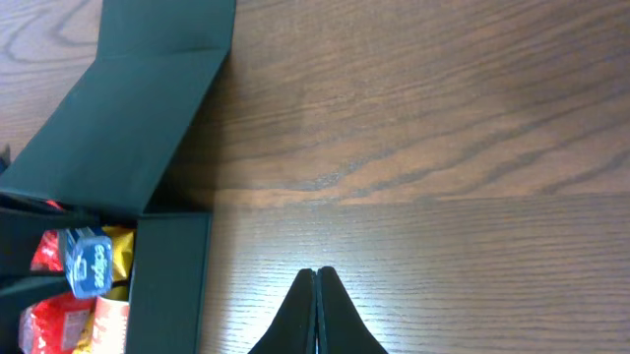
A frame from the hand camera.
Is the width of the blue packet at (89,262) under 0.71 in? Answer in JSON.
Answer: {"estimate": false}
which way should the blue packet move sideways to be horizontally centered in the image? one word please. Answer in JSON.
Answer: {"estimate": "right"}
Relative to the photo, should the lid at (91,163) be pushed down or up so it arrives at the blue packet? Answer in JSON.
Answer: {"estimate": "down"}
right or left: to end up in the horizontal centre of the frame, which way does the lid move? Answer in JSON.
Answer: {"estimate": "right"}
